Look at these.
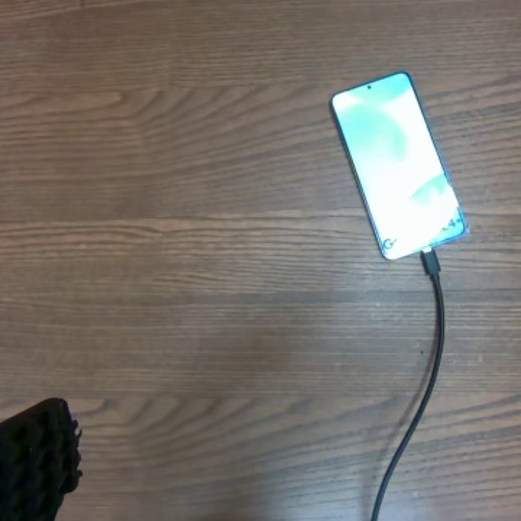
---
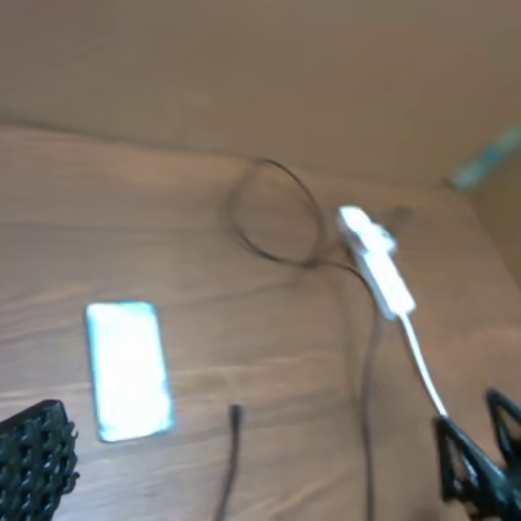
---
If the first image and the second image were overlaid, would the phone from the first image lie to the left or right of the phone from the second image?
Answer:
Right
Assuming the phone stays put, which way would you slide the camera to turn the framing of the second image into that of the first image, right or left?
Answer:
Left
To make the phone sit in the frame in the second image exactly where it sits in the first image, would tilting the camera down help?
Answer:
Yes
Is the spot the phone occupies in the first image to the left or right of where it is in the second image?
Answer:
Right
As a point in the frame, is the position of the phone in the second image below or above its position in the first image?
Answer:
Below
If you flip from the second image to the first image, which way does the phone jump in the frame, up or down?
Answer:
Up
